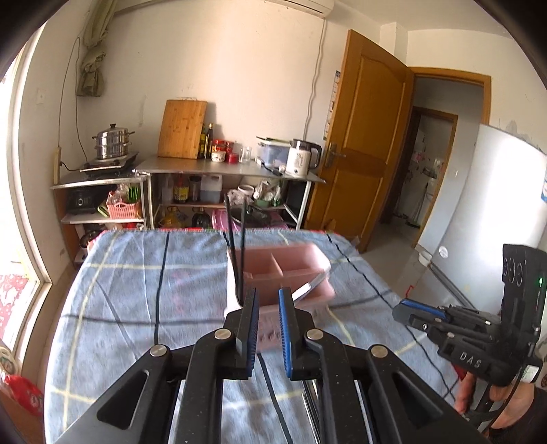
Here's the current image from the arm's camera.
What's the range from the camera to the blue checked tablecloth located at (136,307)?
31 cm
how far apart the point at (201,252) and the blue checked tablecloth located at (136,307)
22 cm
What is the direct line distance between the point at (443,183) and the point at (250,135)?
247 cm
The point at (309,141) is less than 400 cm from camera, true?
yes
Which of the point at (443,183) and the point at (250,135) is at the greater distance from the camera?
the point at (443,183)
